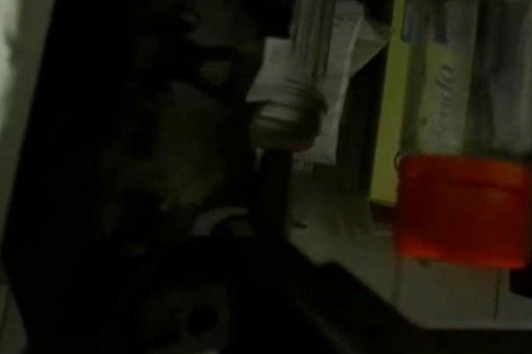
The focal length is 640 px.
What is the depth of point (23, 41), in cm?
9.0
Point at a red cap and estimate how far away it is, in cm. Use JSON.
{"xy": [467, 196], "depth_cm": 14.0}
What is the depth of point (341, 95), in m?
0.304
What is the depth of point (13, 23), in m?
0.088
